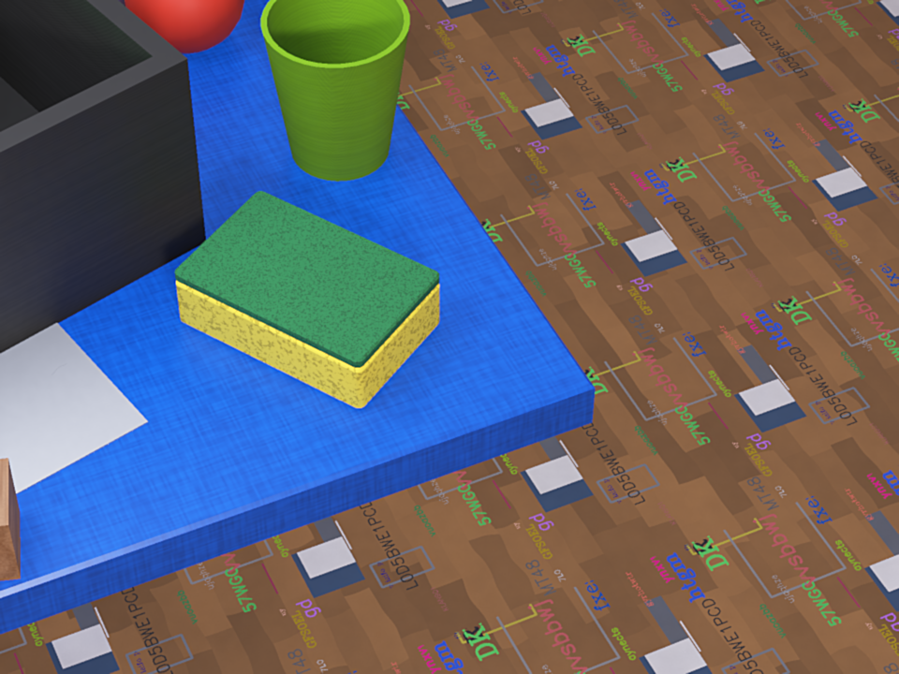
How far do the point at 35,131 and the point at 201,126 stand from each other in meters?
0.194

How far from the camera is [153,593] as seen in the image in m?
1.716

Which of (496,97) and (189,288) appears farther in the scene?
(496,97)

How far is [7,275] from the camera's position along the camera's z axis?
101.9cm

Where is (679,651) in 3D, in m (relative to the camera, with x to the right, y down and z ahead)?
(0.179, 0.245, 1.683)

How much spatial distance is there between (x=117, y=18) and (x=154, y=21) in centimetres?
13.5

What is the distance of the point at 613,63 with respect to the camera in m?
2.175

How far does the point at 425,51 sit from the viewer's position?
218.6 centimetres

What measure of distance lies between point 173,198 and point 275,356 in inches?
3.92

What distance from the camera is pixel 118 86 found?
1001 millimetres

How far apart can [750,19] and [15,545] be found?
143.7cm

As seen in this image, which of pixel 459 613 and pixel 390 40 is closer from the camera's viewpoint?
pixel 390 40

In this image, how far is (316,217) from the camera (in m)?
1.065

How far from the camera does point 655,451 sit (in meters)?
1.823

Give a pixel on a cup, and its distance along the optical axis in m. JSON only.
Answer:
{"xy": [337, 97], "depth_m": 1.083}

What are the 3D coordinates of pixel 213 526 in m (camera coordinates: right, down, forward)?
(-0.107, 0.086, 0.982)

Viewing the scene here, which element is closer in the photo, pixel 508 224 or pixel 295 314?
pixel 295 314

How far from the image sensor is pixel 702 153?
208.2 cm
